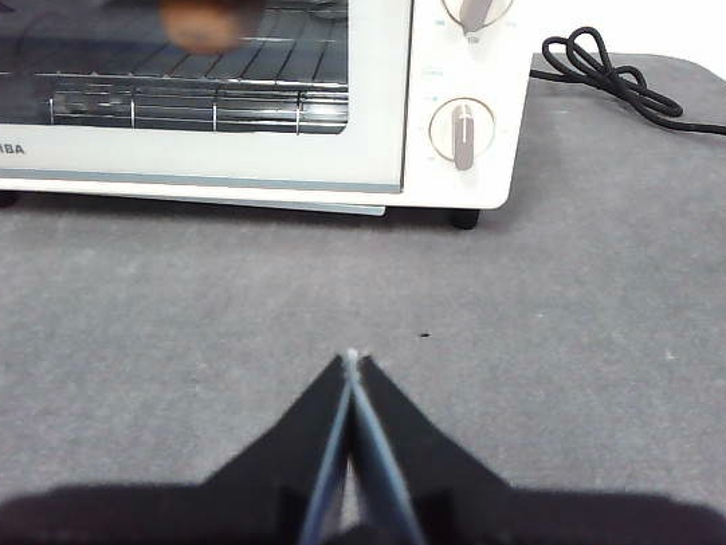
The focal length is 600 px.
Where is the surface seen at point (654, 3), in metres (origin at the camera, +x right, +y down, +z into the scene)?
(0.340, -0.315, 0.704)

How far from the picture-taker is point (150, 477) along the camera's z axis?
24.2 centimetres

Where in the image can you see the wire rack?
(184, 101)

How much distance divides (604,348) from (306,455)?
26.3 centimetres

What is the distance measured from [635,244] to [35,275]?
1.202 feet

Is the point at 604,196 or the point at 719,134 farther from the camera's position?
the point at 719,134

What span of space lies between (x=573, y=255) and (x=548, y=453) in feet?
0.523

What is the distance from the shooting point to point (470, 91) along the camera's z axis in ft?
1.069

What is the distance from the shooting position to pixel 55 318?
12.42 inches

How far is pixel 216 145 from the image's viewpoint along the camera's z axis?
1.170 ft

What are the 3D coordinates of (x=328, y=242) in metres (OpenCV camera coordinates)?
(-0.022, -0.019, 0.384)

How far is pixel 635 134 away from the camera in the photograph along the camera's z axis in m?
0.540

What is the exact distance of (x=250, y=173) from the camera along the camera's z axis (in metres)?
0.366

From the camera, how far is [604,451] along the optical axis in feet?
0.859

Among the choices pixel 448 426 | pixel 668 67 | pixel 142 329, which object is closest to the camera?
pixel 448 426

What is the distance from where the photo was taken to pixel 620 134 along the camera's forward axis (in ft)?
1.770

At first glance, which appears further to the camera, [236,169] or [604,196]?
[604,196]

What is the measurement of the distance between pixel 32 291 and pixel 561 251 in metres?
0.313
